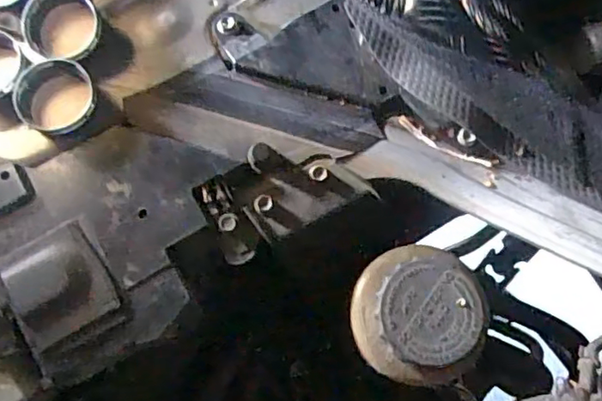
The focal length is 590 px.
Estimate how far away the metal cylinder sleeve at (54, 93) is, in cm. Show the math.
Edges: (11, 99), (97, 99)
True span ≈ 5.6 cm
Apparent span = 97 - 11 = 86 px
Depth = focal length · true span / apparent span = 590 · 5.6 / 86 = 38.4 cm
